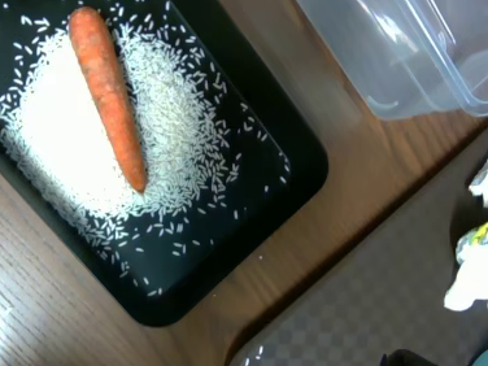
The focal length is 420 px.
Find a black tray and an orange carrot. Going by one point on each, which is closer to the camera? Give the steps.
Black tray: at (286, 155), depth ≈ 34.4 cm
Orange carrot: at (90, 34), depth ≈ 27.9 cm
Depths: 27.9 < 34.4
Closer: orange carrot
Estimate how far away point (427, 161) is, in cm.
38.3
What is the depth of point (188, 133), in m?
0.325
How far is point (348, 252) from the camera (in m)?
0.367
